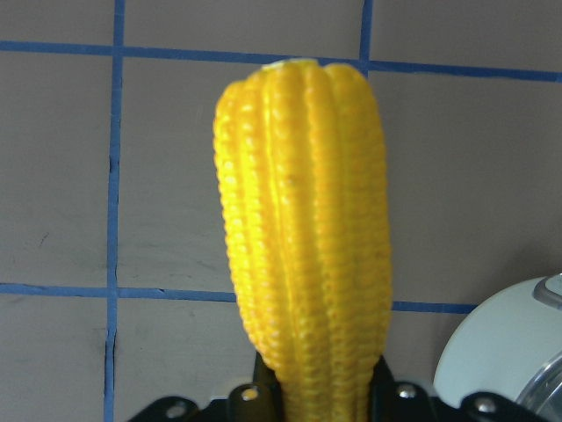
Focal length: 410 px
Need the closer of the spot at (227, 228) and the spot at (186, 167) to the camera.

spot at (227, 228)

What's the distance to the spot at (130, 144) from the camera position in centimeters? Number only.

40.3

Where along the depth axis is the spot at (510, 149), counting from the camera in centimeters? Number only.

40.6

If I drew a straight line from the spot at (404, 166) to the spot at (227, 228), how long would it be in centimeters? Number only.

32.5

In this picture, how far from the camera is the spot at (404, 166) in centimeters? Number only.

40.6

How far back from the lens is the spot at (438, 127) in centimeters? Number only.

40.4

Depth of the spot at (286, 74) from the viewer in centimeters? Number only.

9.9

